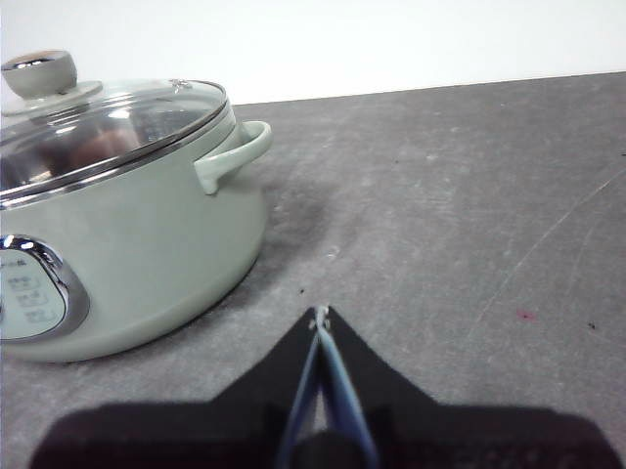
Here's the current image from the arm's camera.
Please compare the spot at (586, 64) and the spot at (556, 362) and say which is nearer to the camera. the spot at (556, 362)
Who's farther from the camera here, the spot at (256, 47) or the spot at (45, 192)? the spot at (256, 47)
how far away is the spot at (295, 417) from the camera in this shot 8.5 centimetres
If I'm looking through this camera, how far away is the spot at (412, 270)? 34.3 centimetres
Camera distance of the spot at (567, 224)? 35.5 centimetres
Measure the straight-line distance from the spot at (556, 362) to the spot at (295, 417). 21.9 centimetres
